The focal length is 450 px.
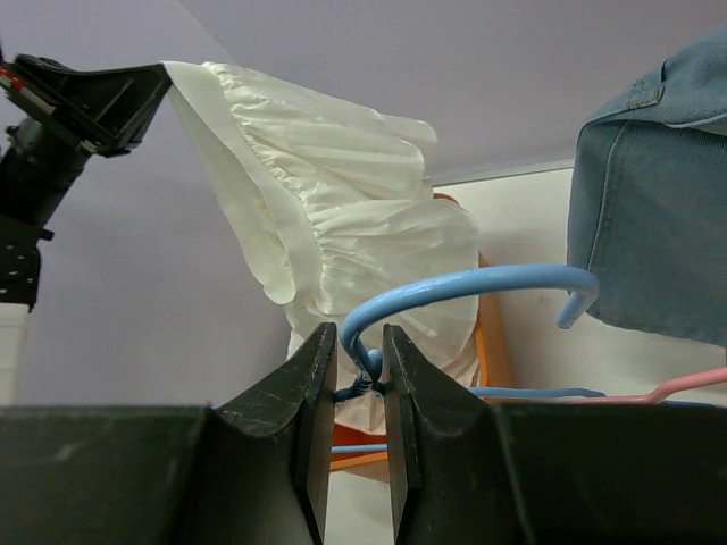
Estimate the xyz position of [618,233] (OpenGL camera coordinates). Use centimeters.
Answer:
(20.7, 3.1, -35.8)

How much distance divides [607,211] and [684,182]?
0.215 ft

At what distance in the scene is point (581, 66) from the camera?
2.118 feet

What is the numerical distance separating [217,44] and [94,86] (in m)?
0.549

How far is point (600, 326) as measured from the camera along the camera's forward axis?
586 mm

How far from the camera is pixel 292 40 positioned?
798mm

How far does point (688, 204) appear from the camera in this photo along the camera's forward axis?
0.297 m

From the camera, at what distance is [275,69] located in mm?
878

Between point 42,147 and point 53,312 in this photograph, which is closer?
point 42,147

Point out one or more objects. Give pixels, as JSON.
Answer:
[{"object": "blue wire hanger", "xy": [453, 293]}]

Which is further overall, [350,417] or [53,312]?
[53,312]

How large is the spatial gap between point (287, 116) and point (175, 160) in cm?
45.0

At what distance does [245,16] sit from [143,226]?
1.358 feet

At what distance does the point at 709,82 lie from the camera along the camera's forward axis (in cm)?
23.0

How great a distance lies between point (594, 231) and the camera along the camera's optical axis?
0.367 m

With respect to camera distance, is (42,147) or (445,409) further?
(42,147)

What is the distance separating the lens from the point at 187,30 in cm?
81.2

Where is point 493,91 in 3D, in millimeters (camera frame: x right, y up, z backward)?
(220, 299, -740)
